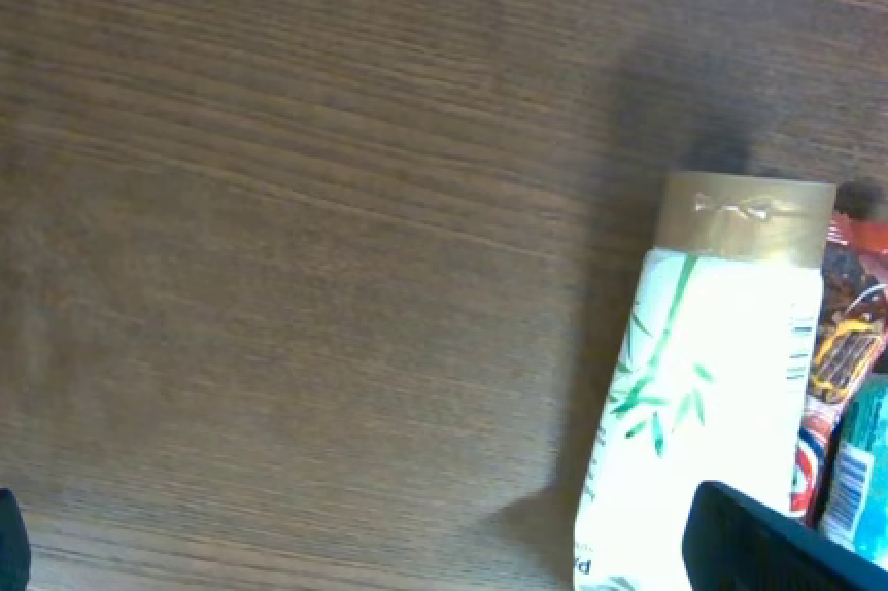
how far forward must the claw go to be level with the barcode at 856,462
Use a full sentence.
Only counting the approach direction, the barcode at 856,462 is forward of the fingertip plane by 0.109 m.
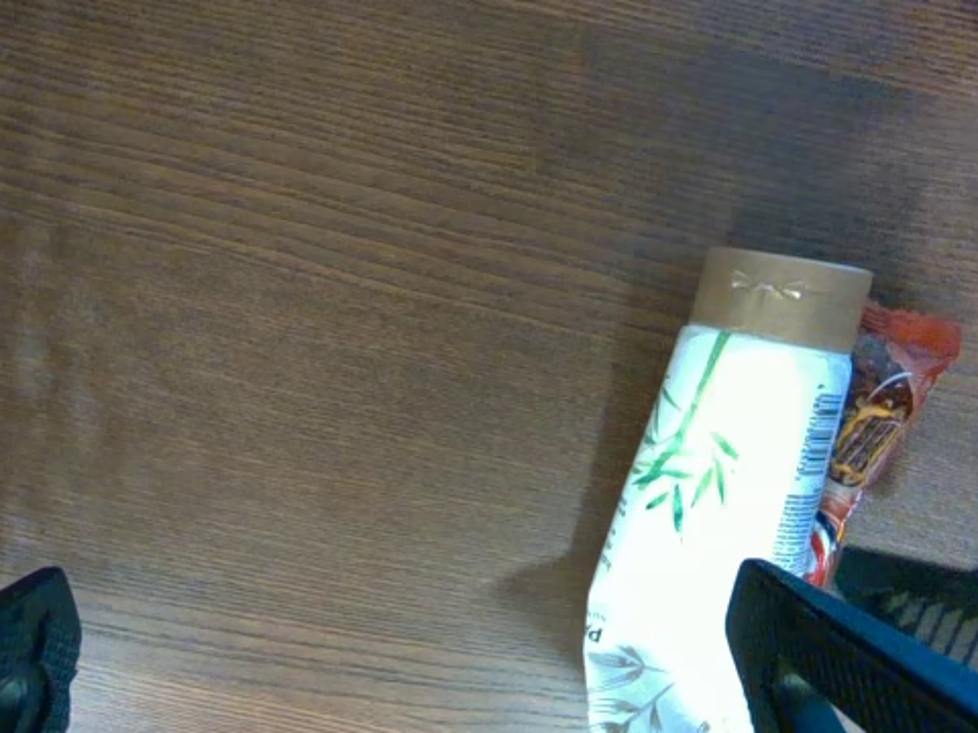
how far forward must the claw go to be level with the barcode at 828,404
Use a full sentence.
Only counting the approach direction, the barcode at 828,404 is forward of the fingertip plane by 0.103 m.
